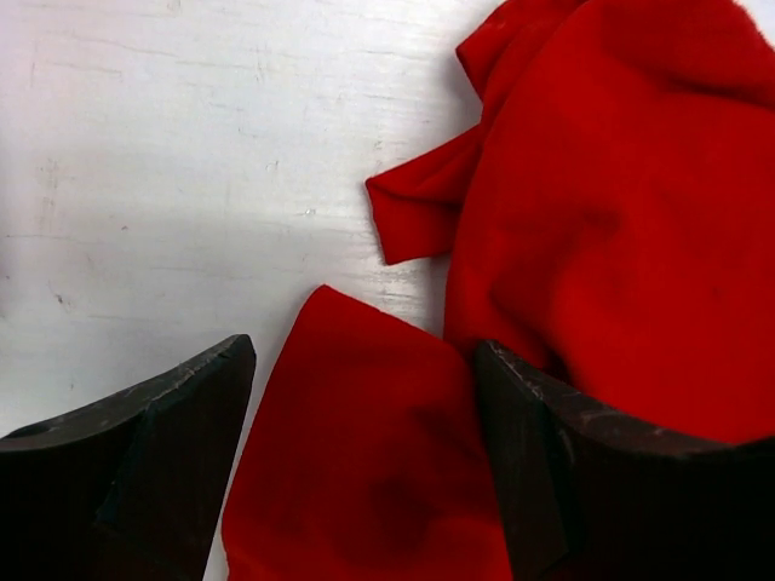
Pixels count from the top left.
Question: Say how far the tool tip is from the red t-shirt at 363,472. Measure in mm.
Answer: Around 40 millimetres

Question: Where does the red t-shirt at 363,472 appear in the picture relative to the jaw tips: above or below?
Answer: Below

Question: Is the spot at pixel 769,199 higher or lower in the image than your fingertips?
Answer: Higher

